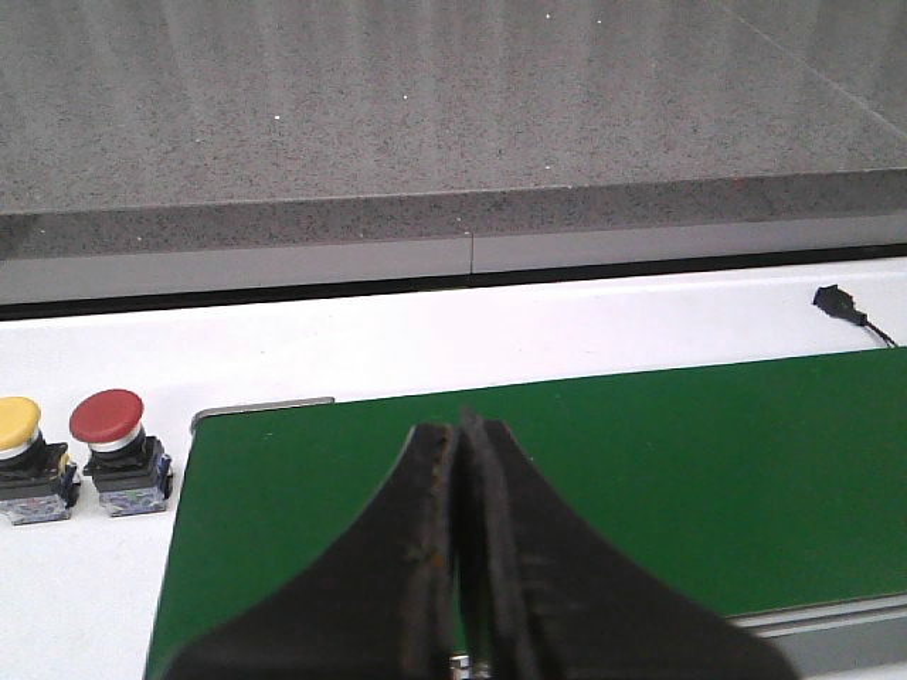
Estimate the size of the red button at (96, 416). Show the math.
Actual span: about 3.8 cm
Endpoints: (71, 416), (141, 416)
Span in pixels = 141 - 71 = 70 px
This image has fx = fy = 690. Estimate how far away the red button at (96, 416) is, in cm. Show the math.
Depth = focal length * actual span / span in pixels = 690 * 3.8 / 70 = 37.5 cm
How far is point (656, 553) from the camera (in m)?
0.32
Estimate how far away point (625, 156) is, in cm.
57.6
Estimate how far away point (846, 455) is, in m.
0.37
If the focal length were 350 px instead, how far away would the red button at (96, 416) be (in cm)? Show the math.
Depth = focal length * actual span / span in pixels = 350 * 3.8 / 70 = 19.0 cm
